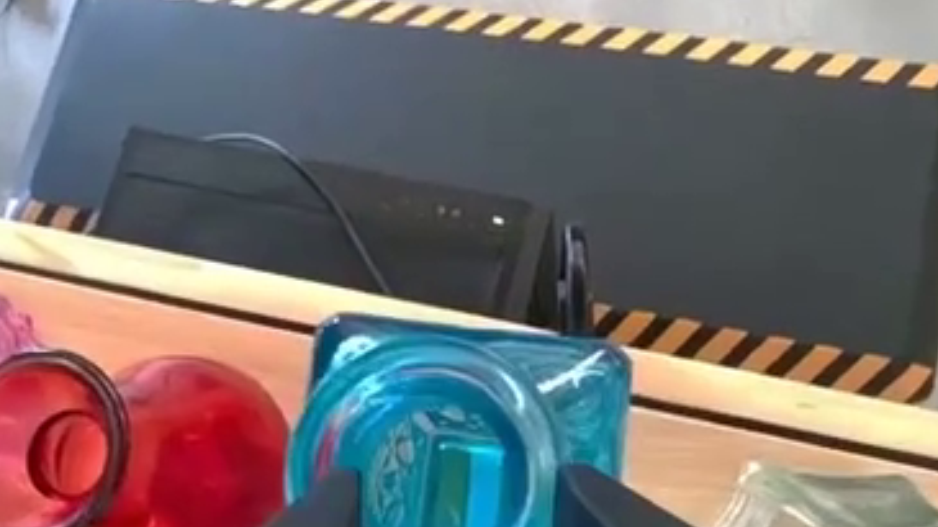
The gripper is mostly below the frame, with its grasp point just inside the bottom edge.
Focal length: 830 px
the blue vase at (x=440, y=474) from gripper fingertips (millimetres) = 26
